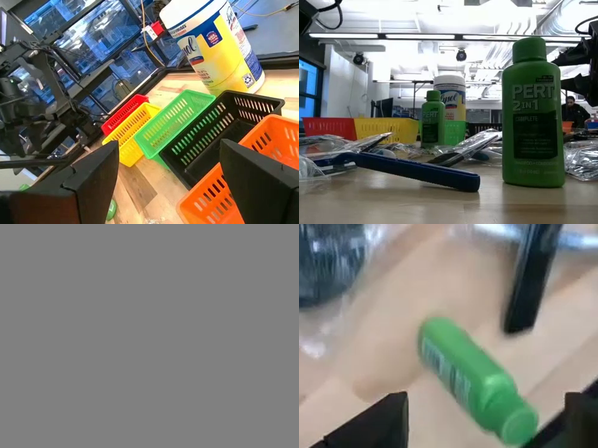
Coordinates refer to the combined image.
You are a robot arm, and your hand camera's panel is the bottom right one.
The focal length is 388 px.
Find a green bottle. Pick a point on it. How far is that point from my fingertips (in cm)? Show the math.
Where the fingertips would meet: pixel (485, 411), depth: about 11.0 cm
Green bottle: pixel (476, 381), depth: about 20.2 cm
Forward = object depth - fingertip depth = 20.2 - 11.0 = 9.2 cm
Right of the fingertips: about 0.4 cm
Down from the fingertips: about 0.1 cm
Distance = sqrt(forward^2 + right^2 + down^2) = sqrt(9.2^2 + 0.4^2 + 0.1^2) = 9.2 cm
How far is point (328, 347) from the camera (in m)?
0.237
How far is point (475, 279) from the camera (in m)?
0.260
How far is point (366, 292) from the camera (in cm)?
23.1
